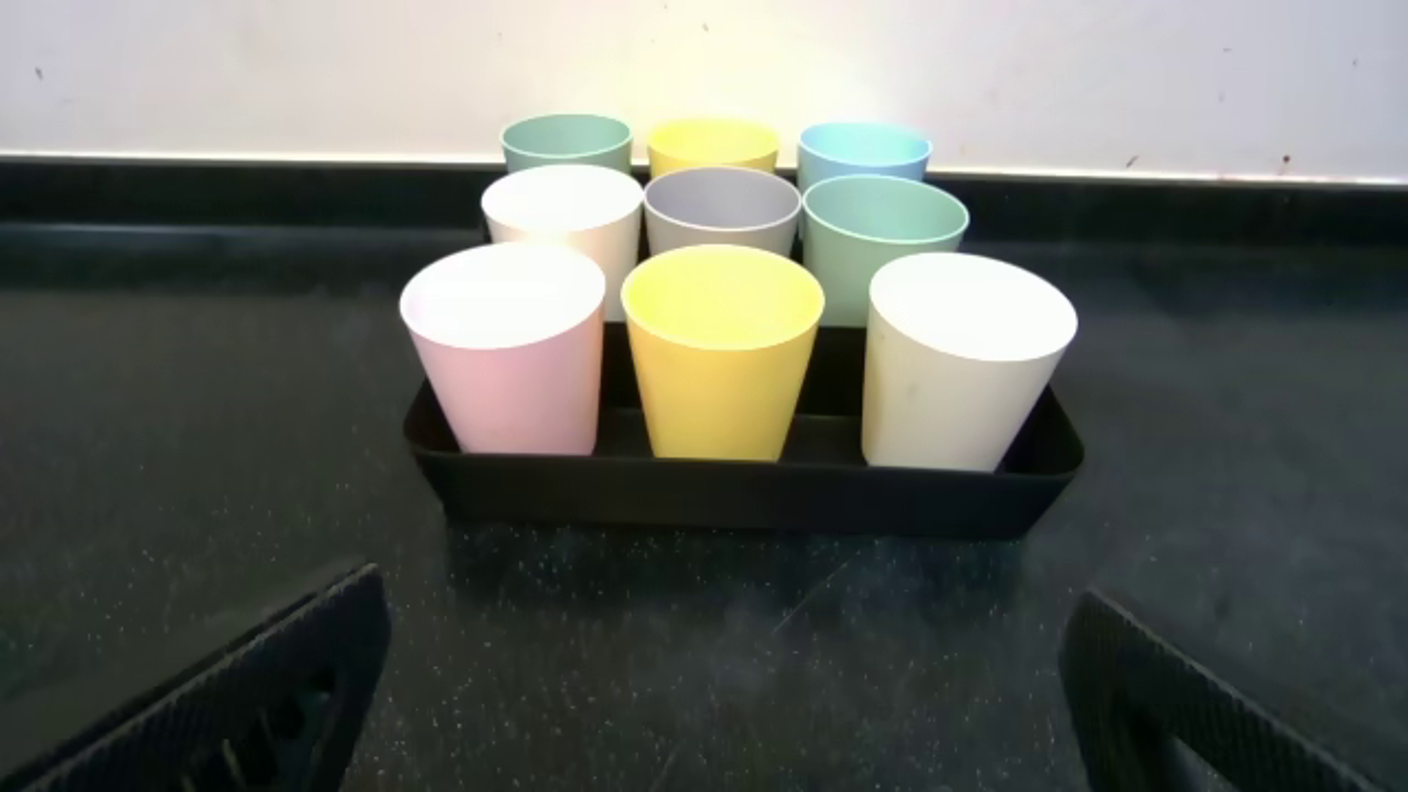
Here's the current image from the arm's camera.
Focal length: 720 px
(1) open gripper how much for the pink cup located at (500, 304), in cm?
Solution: 6.5 centimetres
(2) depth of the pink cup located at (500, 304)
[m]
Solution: 0.282 metres
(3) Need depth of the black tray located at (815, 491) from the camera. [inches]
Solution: 10.5 inches
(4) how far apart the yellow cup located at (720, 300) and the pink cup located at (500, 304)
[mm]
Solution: 90 millimetres
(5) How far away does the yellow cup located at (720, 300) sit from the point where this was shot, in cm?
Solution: 30.2 centimetres
